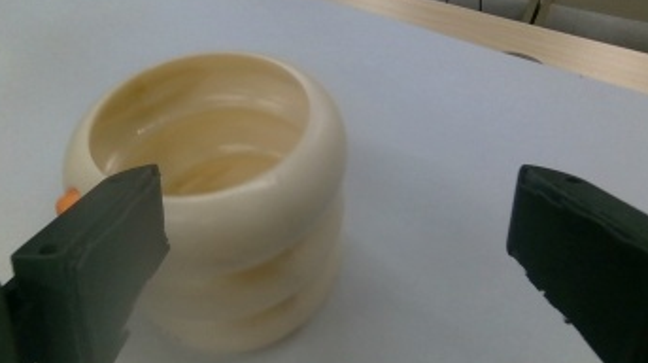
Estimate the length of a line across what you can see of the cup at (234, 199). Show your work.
Real size ≈ 12.3 cm
Edges: (150, 69), (310, 316)
Apparent size = sqrt((310 - 150)^2 + (316 - 69)^2) = 294 px
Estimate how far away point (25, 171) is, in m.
0.265
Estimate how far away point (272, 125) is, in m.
0.188
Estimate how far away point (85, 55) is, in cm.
36.1
